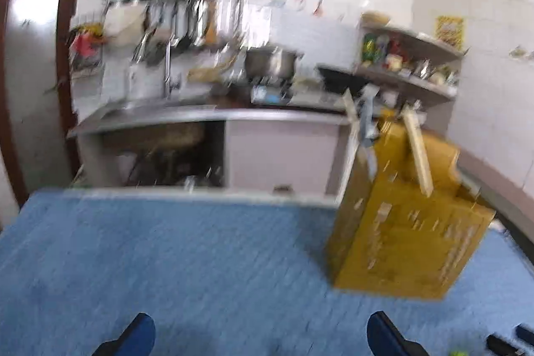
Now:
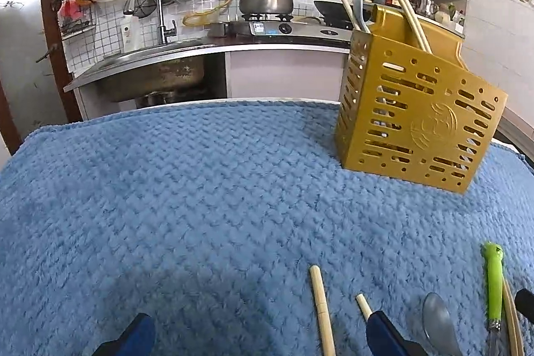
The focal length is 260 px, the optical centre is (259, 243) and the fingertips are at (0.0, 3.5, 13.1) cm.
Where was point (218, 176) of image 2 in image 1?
[217, 294]
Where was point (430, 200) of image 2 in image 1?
[407, 315]
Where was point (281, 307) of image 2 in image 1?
out of view
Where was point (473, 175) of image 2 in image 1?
[452, 281]
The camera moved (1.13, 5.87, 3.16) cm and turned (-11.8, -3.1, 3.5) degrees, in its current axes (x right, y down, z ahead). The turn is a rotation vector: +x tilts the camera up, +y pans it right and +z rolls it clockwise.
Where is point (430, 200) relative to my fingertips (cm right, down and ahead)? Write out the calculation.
Match in image 1: (407, 315)
Lens distortion: too large to triangulate
Depth ≈ 20.8 cm
Right of the camera ≈ 16.4 cm
Down from the camera ≈ -4.1 cm
Offset = (right, down, depth) - fingertips = (16.4, -4.1, 20.8) - (0.0, 3.5, 13.1) = (16.4, -7.6, 7.7) cm
Between the fingers? no
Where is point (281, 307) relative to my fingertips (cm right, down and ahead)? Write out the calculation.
Match in image 1: out of view, so can't triangulate
Depth ≈ 14.3 cm
Right of the camera = (x - centre x) * depth / focal length = (281 - 259) * 14.3 / 260 = 1.2 cm
Down from the camera = (y - centre y) * depth / focal length = (307 - 243) * 14.3 / 260 = 3.5 cm
Offset = (right, down, depth) - fingertips = (1.2, 3.5, 14.3) - (0.0, 3.5, 13.1) = (1.2, 0.0, 1.2) cm
Between the fingers? maybe
